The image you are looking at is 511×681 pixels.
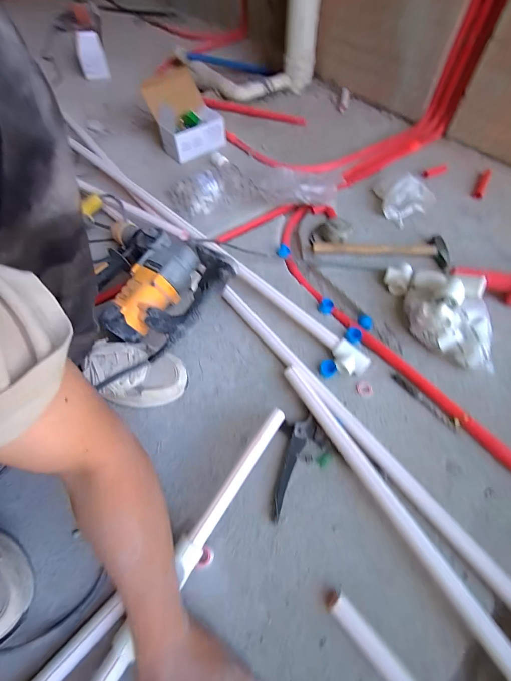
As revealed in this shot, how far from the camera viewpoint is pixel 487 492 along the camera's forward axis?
1.485 ft

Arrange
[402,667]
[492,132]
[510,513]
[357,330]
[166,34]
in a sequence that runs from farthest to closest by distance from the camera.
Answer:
[166,34]
[492,132]
[357,330]
[510,513]
[402,667]

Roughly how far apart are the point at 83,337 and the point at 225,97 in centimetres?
120.2

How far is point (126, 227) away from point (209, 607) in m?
0.718

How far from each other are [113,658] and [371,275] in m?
0.747

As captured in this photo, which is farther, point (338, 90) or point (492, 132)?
point (338, 90)

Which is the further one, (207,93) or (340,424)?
(207,93)

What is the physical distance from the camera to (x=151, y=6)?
1.668 m

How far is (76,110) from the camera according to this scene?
1.131 metres

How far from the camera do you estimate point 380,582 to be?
400 mm

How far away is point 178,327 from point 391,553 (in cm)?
46.0

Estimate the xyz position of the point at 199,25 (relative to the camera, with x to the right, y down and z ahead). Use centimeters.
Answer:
(-31.7, -177.0, 171.8)

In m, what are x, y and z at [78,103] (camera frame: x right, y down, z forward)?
(-0.665, -0.893, 1.151)

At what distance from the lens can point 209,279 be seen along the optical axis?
1.803 feet

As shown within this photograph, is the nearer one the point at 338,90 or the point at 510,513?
the point at 510,513

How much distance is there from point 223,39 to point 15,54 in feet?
6.011

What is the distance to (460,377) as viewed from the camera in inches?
22.94

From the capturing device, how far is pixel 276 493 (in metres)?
0.457

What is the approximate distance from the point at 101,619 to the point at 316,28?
70.37 inches

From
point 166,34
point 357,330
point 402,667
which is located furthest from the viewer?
point 166,34

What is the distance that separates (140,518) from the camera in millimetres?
301

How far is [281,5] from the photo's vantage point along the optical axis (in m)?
1.185

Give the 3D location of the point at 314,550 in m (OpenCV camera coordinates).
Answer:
(0.083, 0.295, 0.429)
